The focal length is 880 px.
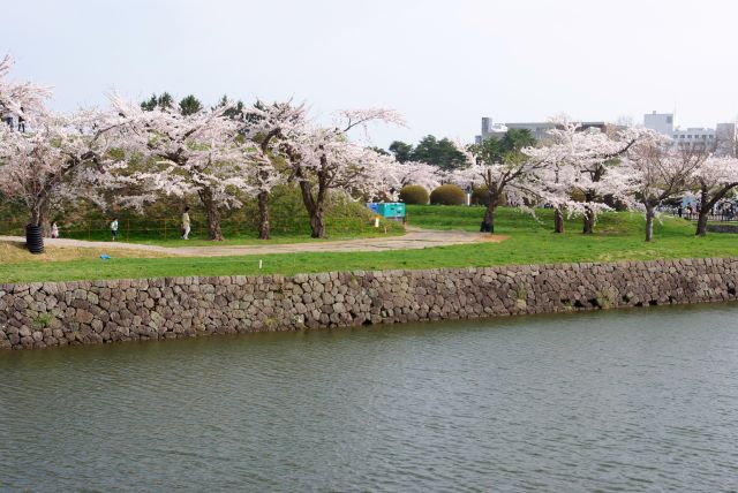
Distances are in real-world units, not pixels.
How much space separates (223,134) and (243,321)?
23.2m

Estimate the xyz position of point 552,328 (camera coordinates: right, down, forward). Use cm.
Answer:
(665, 298, 3184)

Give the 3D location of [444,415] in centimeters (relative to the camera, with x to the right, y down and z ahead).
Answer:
(175, 391, 2039)

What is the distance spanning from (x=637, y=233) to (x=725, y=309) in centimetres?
2162

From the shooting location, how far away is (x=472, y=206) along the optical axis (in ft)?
247

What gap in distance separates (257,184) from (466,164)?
19961 millimetres

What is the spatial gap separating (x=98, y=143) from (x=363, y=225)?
18.2 m

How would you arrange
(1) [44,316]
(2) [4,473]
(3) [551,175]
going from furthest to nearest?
1. (3) [551,175]
2. (1) [44,316]
3. (2) [4,473]

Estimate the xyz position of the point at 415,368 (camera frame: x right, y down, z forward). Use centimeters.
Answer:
(134, 348, 2520)

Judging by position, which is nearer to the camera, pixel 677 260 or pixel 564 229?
pixel 677 260

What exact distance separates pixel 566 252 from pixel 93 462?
89.8 ft

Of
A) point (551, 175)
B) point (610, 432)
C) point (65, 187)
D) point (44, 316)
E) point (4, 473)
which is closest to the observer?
point (4, 473)

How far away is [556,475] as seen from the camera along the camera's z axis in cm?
1653

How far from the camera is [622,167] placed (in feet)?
212

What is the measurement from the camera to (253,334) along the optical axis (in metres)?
29.3

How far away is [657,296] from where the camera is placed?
3878 cm

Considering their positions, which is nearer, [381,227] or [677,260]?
[677,260]

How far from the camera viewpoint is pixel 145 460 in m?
17.1

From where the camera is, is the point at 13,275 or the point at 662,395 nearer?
the point at 662,395

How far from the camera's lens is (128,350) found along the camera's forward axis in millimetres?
26484

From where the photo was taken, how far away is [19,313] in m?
26.4

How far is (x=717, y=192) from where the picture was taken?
196 ft

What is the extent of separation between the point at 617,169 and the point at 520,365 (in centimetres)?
4049
